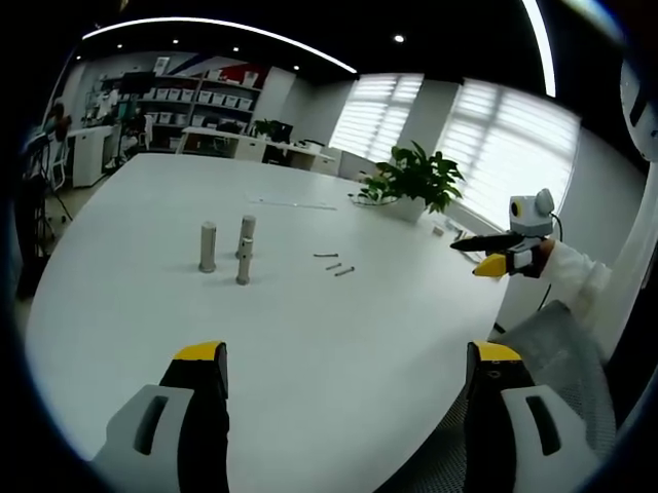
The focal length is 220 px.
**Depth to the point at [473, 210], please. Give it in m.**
2.136 m

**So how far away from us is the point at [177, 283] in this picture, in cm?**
20.7 cm

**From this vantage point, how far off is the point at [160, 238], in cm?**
25.5 cm

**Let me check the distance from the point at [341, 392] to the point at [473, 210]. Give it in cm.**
253.3 cm

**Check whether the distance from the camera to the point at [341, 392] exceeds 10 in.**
no

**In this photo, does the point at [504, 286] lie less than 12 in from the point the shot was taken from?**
no

